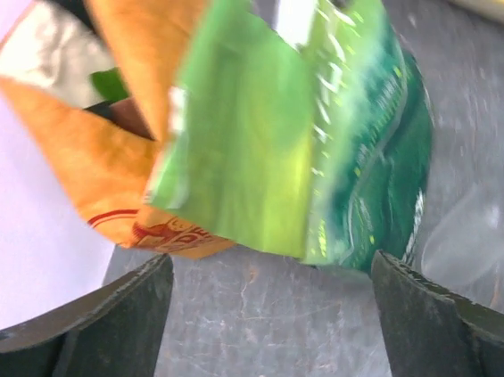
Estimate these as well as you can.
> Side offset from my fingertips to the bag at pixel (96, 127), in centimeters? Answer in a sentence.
Measured sideways from the fingers, the position of the bag at pixel (96, 127) is 16.7 centimeters to the left.
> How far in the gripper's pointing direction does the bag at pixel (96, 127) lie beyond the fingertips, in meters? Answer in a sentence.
Along where the gripper points, the separation between its tips and the bag at pixel (96, 127) is 0.213 meters.
